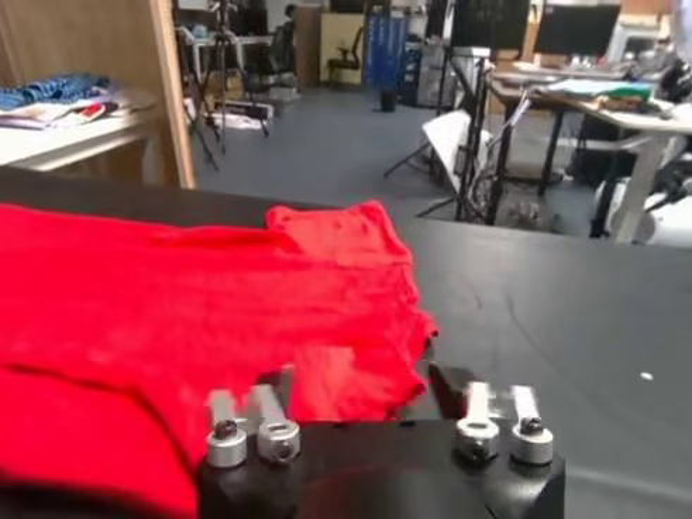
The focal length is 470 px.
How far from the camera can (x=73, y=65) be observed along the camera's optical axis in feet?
4.62

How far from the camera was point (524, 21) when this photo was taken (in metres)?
1.81

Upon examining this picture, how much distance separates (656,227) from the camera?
7.650 feet

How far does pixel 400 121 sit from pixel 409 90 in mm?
1200

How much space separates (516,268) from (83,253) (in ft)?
1.38

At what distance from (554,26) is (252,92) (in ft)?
10.38

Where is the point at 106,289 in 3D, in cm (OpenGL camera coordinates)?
(-19.7, -2.5, -37.6)

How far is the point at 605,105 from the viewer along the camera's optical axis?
4.755ft

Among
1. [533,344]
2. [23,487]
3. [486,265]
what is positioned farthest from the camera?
[486,265]

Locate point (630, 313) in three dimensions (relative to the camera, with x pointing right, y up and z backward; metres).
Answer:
(0.251, -0.048, -0.408)

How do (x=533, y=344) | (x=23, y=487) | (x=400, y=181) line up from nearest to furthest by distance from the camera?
(x=23, y=487)
(x=533, y=344)
(x=400, y=181)

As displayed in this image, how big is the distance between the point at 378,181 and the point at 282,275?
2.96 metres

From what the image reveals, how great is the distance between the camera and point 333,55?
6.78 metres

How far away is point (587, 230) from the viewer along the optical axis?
104.54 inches

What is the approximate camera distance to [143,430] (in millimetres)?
251

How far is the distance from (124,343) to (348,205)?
2.61 m

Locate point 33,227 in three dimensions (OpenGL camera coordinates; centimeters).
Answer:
(-31.7, 3.2, -46.3)

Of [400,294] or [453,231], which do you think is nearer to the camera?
[400,294]

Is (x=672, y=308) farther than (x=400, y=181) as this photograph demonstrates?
No

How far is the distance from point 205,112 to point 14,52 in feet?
10.24

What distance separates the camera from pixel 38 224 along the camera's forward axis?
470mm

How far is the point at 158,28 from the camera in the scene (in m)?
0.97

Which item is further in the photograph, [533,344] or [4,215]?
[4,215]
